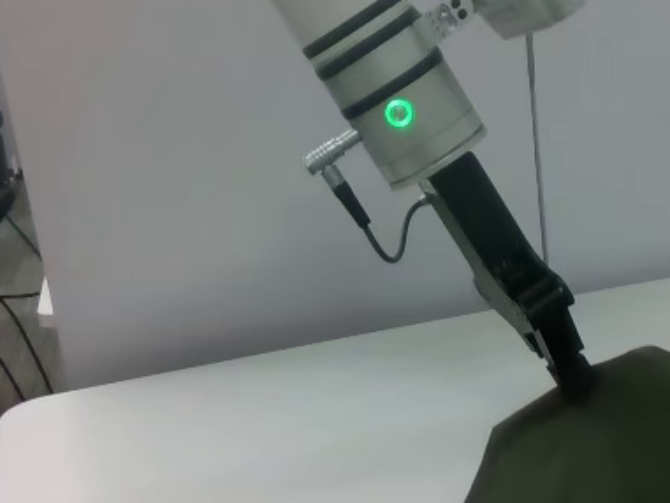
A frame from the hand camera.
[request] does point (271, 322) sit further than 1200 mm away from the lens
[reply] nope
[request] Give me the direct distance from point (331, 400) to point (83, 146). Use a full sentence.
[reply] Point (331, 400) and point (83, 146) sit about 272 mm from each other.
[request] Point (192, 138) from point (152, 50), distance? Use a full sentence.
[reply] Measured in 3D, the distance from point (192, 138) to point (152, 50) is 72 mm.
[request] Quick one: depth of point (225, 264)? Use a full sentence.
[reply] Point (225, 264) has a depth from the camera of 862 mm.
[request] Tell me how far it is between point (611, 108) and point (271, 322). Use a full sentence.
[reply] The actual distance between point (611, 108) and point (271, 322) is close to 331 mm.
